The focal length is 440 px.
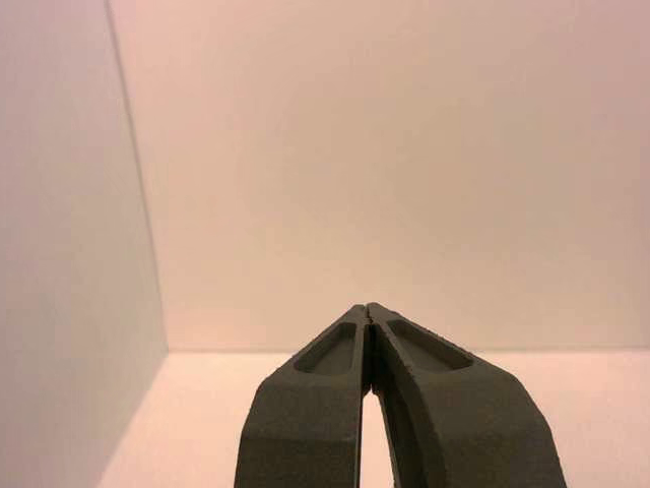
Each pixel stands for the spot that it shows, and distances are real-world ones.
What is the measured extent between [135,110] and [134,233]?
163 millimetres

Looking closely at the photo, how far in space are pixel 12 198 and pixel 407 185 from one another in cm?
43.2

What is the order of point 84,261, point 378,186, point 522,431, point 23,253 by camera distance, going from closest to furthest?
point 522,431
point 23,253
point 84,261
point 378,186

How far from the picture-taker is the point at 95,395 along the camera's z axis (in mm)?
537

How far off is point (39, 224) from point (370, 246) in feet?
1.280

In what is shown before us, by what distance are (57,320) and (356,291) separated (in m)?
0.379

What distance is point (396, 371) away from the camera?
0.321 ft

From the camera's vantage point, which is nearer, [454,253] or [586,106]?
[586,106]

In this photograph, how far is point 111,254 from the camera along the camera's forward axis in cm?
55.8

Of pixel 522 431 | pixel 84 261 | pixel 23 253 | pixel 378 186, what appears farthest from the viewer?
pixel 378 186

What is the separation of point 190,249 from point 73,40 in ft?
0.968

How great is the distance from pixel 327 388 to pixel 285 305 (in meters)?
0.597

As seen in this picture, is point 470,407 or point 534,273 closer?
point 470,407

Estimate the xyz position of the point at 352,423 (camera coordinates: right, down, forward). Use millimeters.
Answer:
(5, 29, 72)

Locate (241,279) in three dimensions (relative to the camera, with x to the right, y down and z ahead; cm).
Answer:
(-12.4, 5.3, 66.3)

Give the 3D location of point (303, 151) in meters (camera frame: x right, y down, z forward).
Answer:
(-0.028, -0.120, 0.574)

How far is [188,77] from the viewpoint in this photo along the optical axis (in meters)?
0.557

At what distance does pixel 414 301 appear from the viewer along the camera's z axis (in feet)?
2.132

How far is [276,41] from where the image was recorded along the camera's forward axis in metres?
0.527

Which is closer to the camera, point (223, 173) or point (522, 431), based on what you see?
point (522, 431)

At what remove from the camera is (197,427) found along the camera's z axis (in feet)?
1.946

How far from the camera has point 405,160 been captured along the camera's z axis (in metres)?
0.564

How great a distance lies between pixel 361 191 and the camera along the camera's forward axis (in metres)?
0.587
